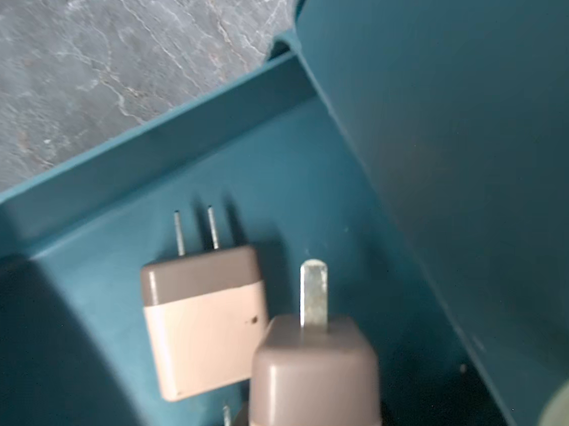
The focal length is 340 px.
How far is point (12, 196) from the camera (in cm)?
7.7
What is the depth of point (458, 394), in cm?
17.7
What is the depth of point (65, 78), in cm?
19.7
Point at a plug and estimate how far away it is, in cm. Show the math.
Location: (203, 293)
Edges: (144, 312), (264, 288)
Apparent size = sqrt((264 - 144)^2 + (312 - 288)^2) = 122 px
Actual size ≈ 4.0 cm
Depth = focal length * actual size / apparent size = 340 * 4.0 / 122 = 11.1 cm
